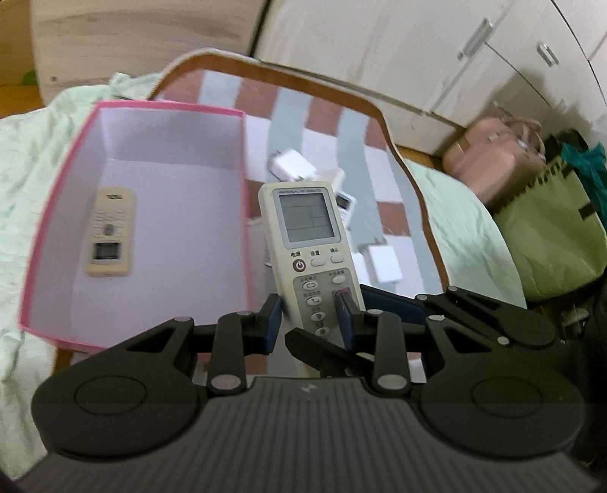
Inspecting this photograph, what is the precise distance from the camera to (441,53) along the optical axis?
1.353 feet

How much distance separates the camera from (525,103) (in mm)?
516

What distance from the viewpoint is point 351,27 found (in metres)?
0.37

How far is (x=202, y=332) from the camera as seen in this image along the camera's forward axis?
0.300ft

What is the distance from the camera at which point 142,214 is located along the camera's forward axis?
325mm

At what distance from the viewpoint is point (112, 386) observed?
4.8 centimetres

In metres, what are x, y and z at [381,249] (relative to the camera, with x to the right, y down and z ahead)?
(0.110, 0.020, 0.409)

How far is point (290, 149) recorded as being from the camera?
488 millimetres

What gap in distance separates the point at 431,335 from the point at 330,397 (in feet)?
0.15

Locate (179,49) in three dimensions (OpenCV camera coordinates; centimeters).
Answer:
(-21.8, -31.9, 37.4)

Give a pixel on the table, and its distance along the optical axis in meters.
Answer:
(334,114), 0.518 meters

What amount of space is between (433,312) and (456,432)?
12.8 cm

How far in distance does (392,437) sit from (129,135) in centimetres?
42.2

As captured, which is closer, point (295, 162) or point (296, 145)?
point (295, 162)

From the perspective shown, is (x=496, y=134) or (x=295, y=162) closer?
(x=295, y=162)

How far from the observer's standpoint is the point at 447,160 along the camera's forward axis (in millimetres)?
639

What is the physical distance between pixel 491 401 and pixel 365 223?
42.4 cm

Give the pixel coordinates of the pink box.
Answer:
[57, 212]

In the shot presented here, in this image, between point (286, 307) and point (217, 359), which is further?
point (286, 307)
